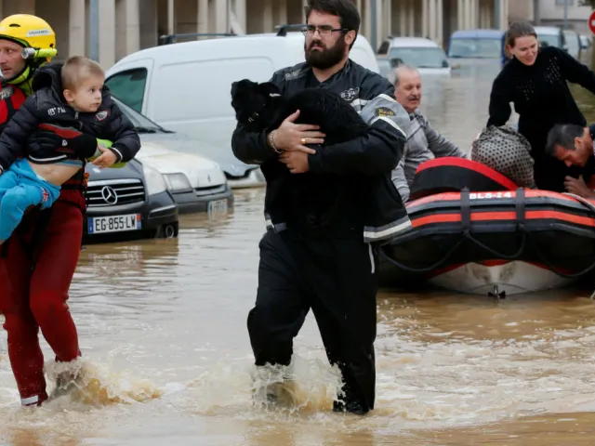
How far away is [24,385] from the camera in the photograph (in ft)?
21.7

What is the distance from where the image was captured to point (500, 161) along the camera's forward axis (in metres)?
10.3

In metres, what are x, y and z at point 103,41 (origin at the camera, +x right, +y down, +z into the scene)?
(-4.03, -3.78, 31.52)

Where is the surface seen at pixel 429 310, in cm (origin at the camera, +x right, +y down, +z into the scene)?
(87, 58, 989)

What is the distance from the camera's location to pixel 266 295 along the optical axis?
6.17 meters

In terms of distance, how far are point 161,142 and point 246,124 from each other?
937 cm

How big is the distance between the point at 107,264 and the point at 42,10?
19.8 m

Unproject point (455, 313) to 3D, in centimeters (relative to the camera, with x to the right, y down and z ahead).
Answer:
(102, 59, 977)

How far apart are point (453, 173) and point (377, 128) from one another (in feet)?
14.1

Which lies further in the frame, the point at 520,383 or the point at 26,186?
the point at 520,383

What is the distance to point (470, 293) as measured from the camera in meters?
10.5

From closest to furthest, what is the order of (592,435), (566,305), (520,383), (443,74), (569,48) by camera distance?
(592,435) → (520,383) → (566,305) → (443,74) → (569,48)

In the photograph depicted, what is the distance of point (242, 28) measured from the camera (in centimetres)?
4534

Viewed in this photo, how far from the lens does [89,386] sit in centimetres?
674

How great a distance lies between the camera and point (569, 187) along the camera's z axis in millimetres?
10526

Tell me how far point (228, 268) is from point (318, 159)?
581 centimetres

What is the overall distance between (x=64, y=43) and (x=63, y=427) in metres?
25.2

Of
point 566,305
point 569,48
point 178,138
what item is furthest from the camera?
point 569,48

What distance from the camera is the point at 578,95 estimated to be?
127ft

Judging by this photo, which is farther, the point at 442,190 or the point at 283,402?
the point at 442,190

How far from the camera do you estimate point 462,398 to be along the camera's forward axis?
23.4 feet

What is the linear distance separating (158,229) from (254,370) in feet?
22.8

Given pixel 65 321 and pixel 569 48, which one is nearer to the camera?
pixel 65 321
